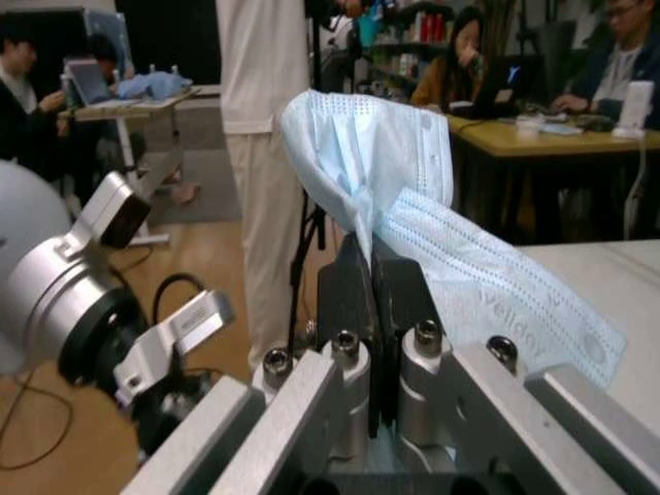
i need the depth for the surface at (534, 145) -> Roughly 1.294 m.
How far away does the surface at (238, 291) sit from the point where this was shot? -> Roughly 2.022 m.
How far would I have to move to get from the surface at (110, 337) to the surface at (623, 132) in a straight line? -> Roughly 1.787 m.
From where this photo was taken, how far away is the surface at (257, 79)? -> Roughly 0.976 m.
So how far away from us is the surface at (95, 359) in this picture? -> Roughly 0.244 m.
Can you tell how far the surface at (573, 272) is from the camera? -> Roughly 0.536 m.
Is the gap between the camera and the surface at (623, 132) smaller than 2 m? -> Yes.
